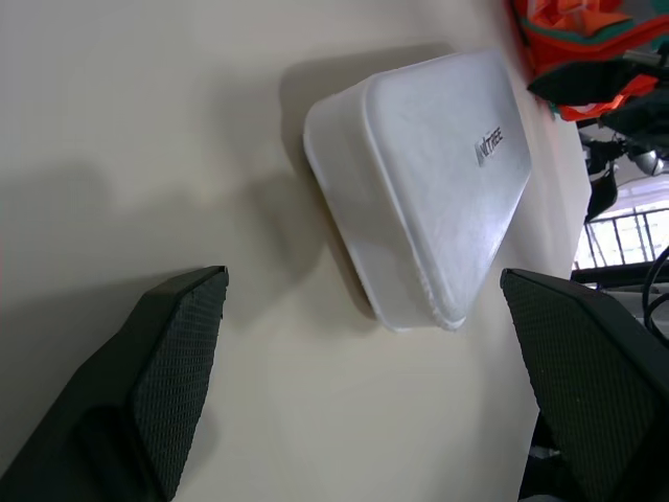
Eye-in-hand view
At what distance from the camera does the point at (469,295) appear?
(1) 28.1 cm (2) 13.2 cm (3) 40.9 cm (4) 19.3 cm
(2)
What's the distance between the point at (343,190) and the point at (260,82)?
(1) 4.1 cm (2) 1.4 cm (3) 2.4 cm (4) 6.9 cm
(1)
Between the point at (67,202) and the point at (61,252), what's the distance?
1.0 cm
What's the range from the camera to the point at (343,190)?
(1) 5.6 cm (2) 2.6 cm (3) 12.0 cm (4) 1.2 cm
(3)
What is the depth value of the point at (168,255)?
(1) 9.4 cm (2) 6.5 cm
(1)
